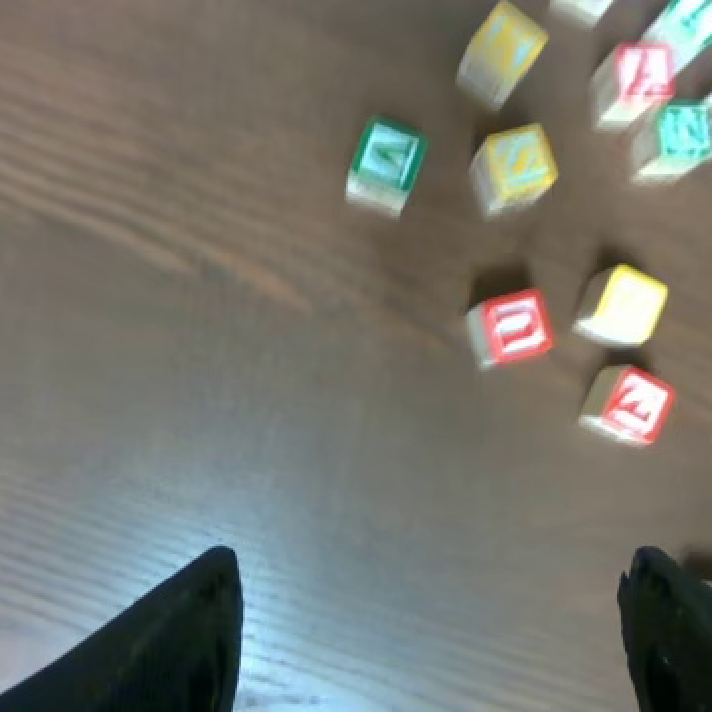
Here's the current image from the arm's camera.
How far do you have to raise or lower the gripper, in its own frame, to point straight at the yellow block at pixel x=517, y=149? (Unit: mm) 25 mm up
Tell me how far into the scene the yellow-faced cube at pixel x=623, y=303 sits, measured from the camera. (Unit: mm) 318 mm
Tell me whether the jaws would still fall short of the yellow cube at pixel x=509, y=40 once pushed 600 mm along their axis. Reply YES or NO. NO
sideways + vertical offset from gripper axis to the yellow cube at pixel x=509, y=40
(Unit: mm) 40 mm to the right, 74 mm up
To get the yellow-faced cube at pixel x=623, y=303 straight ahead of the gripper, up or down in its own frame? down
